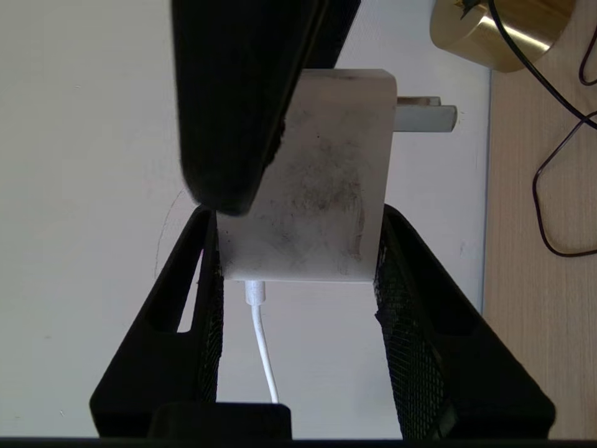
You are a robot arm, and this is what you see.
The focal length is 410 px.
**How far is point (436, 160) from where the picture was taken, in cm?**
53.1cm

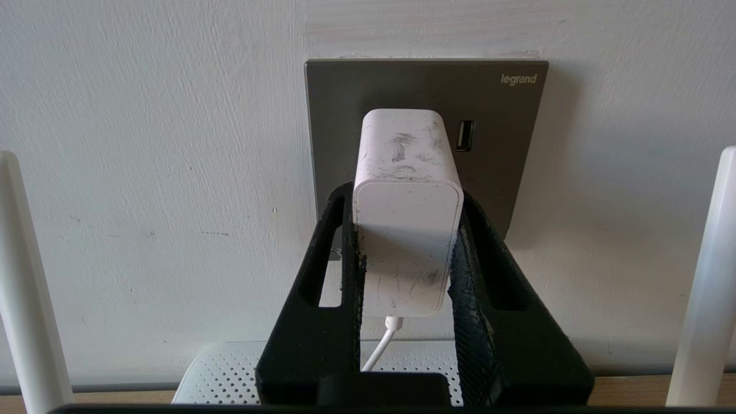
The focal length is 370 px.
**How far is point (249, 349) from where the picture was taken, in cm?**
21.6cm

